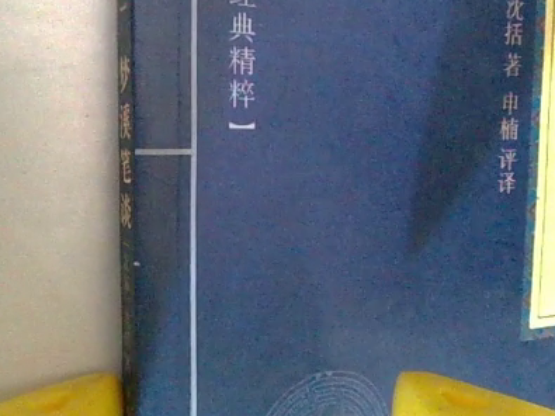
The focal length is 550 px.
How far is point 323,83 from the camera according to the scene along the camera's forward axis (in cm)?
9.1

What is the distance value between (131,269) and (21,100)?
0.095 ft

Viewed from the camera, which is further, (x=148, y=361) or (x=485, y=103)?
(x=485, y=103)

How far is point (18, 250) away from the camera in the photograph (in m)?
0.08

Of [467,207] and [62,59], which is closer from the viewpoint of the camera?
[62,59]

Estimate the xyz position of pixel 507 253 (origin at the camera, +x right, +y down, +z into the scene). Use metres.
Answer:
(0.047, 0.009, 0.116)

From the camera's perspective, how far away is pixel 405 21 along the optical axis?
0.10m

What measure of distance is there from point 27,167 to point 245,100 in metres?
0.03

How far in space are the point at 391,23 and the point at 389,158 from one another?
0.02 m

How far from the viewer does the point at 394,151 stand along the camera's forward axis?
99 millimetres

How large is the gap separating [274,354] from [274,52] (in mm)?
49

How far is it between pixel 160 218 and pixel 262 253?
18 millimetres

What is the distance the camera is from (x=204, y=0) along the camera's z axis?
8.0cm

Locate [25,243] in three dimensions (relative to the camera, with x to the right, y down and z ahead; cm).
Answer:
(-3.7, 0.5, 7.9)

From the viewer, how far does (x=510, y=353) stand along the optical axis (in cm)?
12.0

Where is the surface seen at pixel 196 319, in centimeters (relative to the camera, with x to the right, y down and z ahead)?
(-1.3, 1.7, 8.6)

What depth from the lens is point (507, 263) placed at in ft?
0.38

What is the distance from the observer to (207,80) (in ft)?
0.27

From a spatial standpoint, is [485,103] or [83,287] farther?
[485,103]

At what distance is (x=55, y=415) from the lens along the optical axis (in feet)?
0.24

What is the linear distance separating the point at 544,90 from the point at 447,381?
65 millimetres
